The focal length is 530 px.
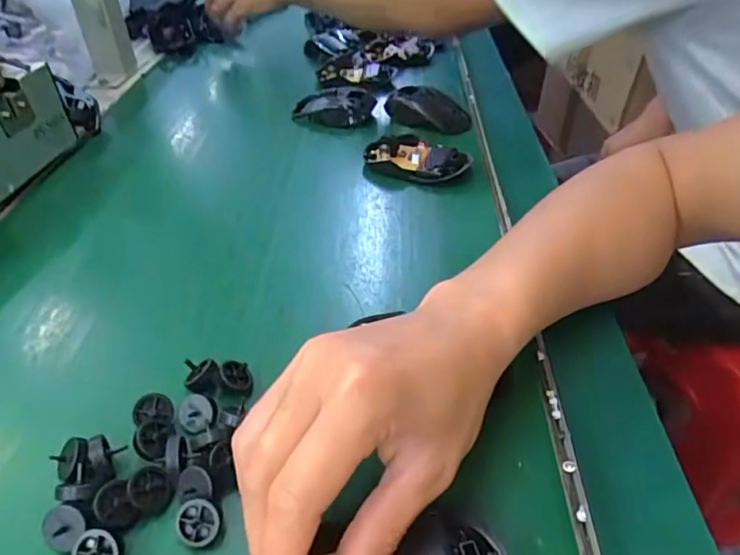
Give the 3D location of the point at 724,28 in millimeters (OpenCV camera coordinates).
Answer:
(334, -235, 499)

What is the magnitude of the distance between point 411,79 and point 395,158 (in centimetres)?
25.8

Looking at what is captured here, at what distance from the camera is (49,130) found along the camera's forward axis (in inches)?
18.86

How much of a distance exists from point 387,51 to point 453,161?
30.6 cm

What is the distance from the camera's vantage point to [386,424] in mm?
179

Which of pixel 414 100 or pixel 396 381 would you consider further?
pixel 414 100

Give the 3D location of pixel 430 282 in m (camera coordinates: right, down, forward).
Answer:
(0.051, 0.004, 0.448)

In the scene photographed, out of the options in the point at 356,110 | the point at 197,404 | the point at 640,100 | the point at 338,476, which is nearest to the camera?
the point at 338,476

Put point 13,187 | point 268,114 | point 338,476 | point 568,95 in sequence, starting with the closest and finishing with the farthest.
point 338,476 < point 13,187 < point 268,114 < point 568,95

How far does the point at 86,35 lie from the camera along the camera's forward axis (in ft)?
2.086

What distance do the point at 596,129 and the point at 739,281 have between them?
73.8 cm

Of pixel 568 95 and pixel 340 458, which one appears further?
pixel 568 95

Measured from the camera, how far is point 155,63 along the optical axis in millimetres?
742

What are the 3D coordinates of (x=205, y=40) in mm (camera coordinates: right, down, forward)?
(-247, -357, 798)

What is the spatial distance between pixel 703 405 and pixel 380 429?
2.078ft

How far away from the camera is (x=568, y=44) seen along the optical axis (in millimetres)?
528

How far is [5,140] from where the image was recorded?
0.437 metres

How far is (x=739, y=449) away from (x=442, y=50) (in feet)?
2.100

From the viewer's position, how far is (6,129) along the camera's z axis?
43.9 centimetres

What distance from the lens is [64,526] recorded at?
0.226 metres

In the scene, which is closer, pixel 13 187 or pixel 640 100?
pixel 13 187

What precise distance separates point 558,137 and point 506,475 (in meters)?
1.122

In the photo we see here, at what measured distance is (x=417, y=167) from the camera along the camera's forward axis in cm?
46.6
